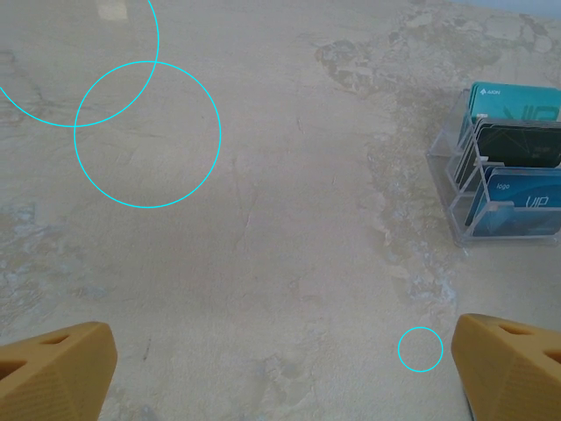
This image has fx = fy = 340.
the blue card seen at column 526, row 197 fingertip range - 0.279m
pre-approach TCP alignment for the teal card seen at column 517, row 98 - Right by 0.203m, up by 0.029m
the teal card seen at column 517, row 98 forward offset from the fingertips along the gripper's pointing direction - 0.233m
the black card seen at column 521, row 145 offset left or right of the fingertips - Right by 0.200m
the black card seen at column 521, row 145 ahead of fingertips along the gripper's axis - 0.206m
